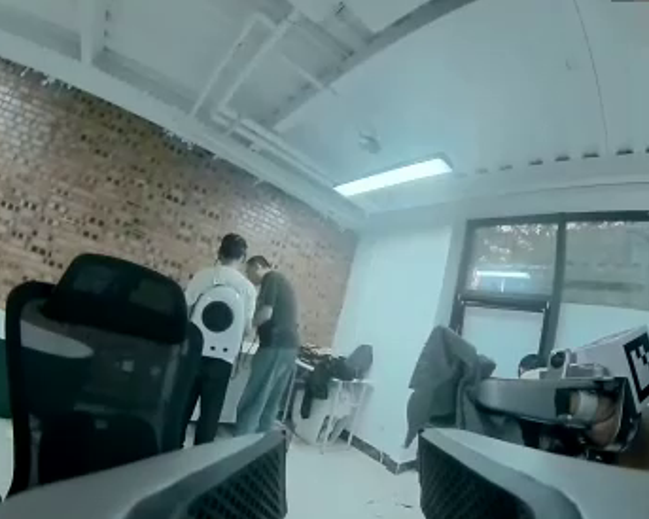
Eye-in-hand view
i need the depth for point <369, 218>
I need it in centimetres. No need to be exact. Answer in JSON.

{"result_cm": 367}

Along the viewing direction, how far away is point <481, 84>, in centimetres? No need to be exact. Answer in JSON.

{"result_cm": 160}

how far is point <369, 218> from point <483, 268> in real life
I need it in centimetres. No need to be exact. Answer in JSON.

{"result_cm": 158}

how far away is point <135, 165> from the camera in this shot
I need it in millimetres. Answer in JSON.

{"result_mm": 2269}

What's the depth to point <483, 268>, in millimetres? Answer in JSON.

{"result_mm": 2612}

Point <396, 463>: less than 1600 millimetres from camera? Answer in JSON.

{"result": false}

